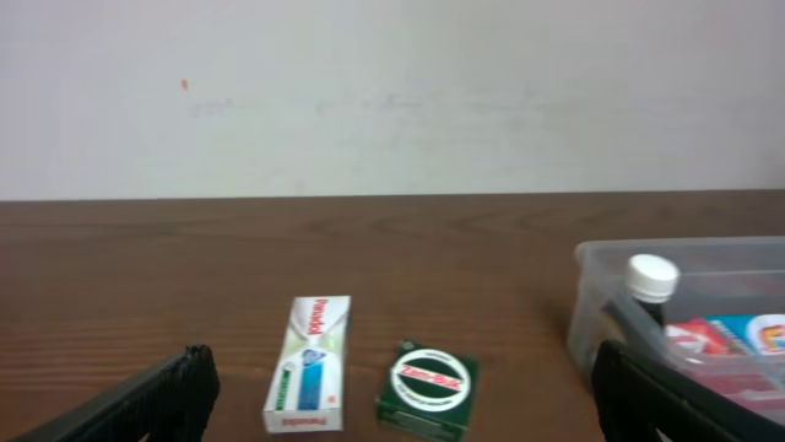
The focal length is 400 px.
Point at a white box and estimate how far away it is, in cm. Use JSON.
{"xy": [303, 405], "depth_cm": 25.9}
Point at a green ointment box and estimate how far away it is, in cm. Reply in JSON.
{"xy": [423, 403], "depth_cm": 26.9}
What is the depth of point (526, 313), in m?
0.393
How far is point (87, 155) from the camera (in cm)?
55.5
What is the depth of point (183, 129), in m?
0.554
